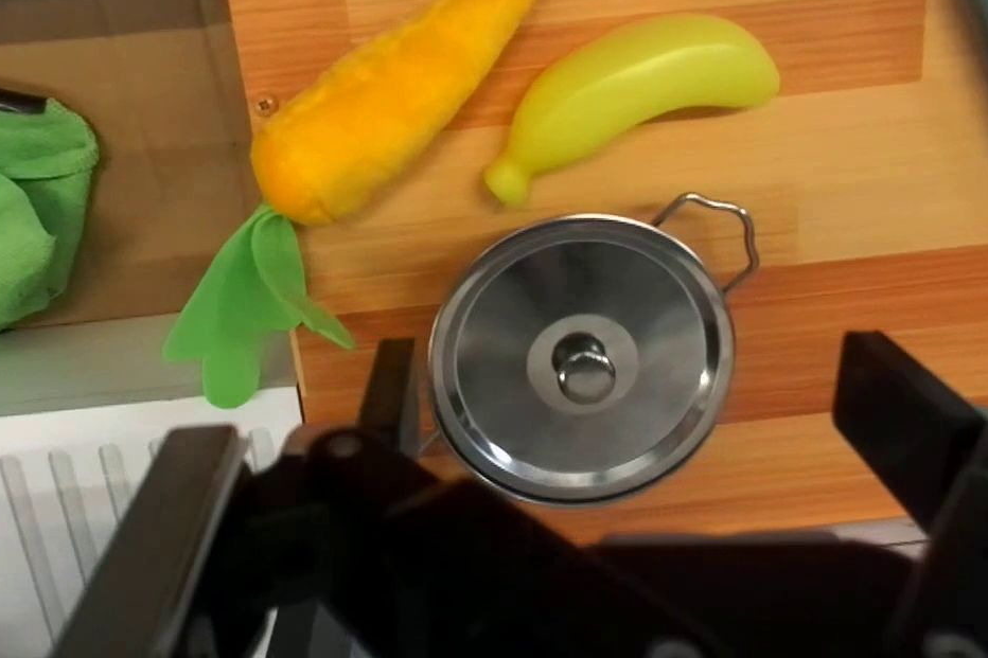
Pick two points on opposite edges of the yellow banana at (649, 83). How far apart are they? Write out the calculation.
Real size ≈ 8.3 cm
Opposite edges: (504, 143), (756, 39)
Apparent size = √((756 − 504)² + (143 − 39)²) = 273 px
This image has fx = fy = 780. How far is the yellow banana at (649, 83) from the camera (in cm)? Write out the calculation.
Distance = focal length × real size / apparent size = 780 × 8.3 / 273 = 23.7 cm
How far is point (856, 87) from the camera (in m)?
0.26
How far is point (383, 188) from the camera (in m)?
0.27
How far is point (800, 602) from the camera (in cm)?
8.1
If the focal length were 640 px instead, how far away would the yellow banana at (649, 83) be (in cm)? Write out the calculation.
Distance = focal length × real size / apparent size = 640 × 8.3 / 273 = 19.5 cm
